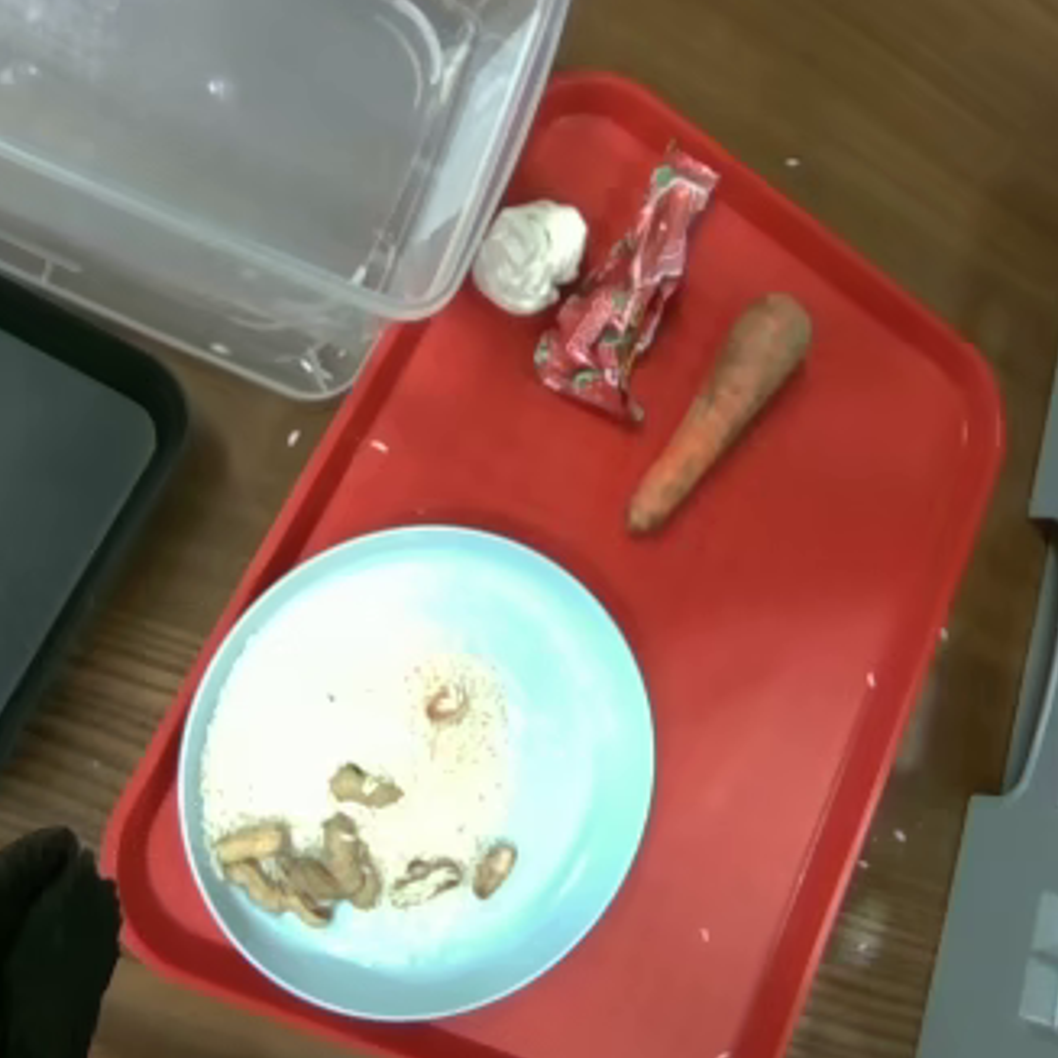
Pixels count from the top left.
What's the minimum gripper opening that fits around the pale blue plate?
0.183 m.
